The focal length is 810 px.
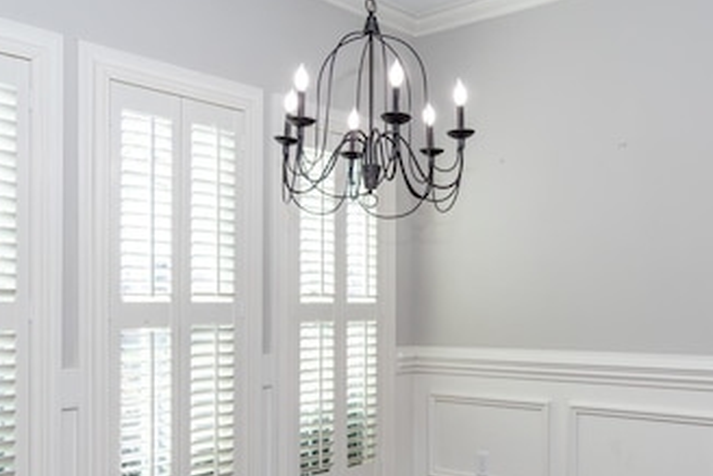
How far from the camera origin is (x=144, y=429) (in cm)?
329

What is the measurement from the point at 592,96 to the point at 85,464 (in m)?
2.84

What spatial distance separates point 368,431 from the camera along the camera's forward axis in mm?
4310

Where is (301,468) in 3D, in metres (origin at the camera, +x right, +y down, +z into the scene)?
(-0.27, 1.13, 3.91)

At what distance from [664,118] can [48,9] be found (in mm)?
2637

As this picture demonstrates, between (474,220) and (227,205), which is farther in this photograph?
(474,220)

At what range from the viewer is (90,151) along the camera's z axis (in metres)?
3.21

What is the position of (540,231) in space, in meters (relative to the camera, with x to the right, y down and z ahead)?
(0.96, -0.03, 4.15)

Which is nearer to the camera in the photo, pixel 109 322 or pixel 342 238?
pixel 109 322

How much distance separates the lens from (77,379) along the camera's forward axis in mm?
3100

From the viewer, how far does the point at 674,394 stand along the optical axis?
3.60 m

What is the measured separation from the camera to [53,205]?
3.08 meters

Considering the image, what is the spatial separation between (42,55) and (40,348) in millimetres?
1069

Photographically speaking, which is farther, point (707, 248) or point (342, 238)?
point (342, 238)

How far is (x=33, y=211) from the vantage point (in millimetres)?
3039

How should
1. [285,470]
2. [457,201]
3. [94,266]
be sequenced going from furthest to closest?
[457,201]
[285,470]
[94,266]

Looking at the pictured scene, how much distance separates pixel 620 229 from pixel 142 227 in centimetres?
219

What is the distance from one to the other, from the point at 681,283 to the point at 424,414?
65.9 inches

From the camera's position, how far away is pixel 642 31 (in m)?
3.83

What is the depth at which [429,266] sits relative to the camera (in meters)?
4.63

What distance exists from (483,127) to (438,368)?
1.37 meters

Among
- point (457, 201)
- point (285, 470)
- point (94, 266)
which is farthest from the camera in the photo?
point (457, 201)

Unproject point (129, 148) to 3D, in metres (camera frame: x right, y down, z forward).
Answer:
(-0.90, -0.35, 3.34)
